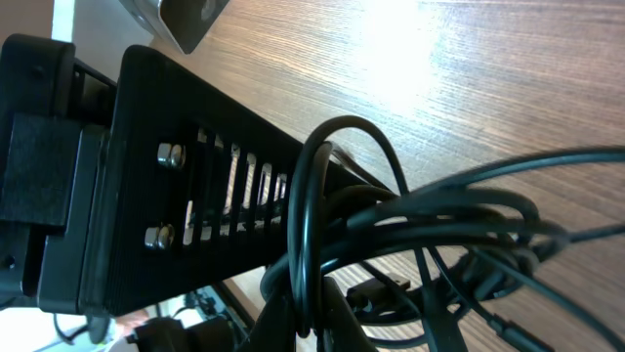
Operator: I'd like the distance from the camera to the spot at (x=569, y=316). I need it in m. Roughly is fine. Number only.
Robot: 0.22
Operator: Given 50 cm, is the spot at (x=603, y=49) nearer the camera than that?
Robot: yes
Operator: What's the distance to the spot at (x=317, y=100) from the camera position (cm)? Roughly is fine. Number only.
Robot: 38
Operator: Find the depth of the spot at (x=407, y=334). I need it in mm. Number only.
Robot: 292
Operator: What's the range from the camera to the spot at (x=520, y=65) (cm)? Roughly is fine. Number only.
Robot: 24
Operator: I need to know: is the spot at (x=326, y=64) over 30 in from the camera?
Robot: no
